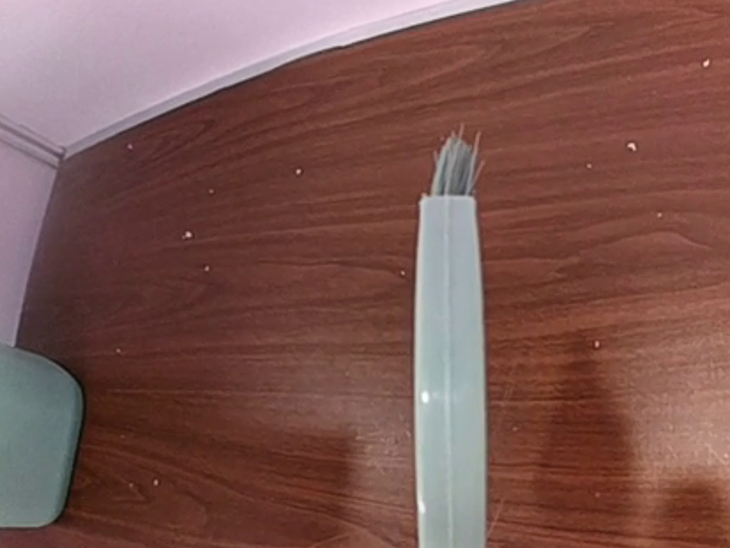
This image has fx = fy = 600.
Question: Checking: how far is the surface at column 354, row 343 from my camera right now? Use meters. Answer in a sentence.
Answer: The distance between the lens and the surface at column 354, row 343 is 0.431 m.

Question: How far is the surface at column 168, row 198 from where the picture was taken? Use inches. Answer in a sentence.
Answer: The surface at column 168, row 198 lies at roughly 24.4 in from the camera.

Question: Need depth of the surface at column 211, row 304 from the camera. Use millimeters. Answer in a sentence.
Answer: Measured from the camera, the surface at column 211, row 304 is 527 mm away.

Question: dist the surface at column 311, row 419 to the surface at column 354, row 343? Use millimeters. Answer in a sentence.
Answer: The distance of the surface at column 311, row 419 from the surface at column 354, row 343 is about 64 mm.

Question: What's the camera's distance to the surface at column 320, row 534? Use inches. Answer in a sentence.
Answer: The camera sees the surface at column 320, row 534 at a depth of 15.5 in.

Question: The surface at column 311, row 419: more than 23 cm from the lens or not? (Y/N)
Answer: Y.

